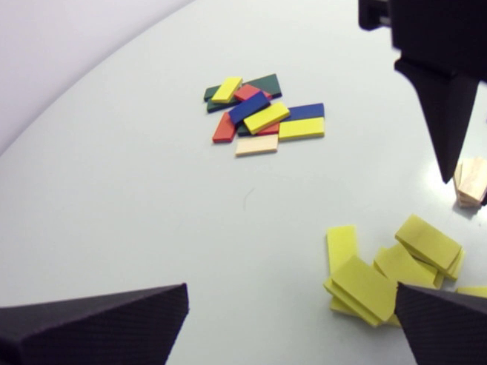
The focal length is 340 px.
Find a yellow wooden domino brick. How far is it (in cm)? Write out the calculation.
Position in the image: (276, 112)
Edges: (248, 127), (285, 106)
Apparent size = √((285 − 248)² + (127 − 106)²) = 43 px
True size ≈ 4.2 cm
Depth = focal length × true size / apparent size = 340 × 4.2 / 43 = 33.2 cm
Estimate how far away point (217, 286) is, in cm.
24.0
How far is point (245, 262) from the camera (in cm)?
24.6
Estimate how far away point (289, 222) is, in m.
0.26
